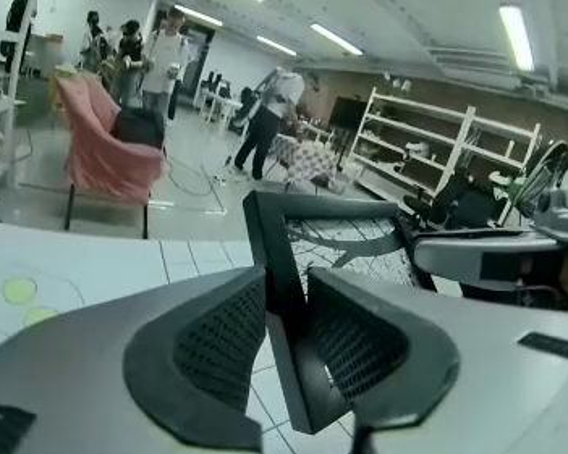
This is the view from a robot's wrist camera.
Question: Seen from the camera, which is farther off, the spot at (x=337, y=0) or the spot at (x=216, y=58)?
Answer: spot at (x=216, y=58)

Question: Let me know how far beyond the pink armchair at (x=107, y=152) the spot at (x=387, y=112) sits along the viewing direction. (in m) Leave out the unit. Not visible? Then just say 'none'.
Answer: 3.05

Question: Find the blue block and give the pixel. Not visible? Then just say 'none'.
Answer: none

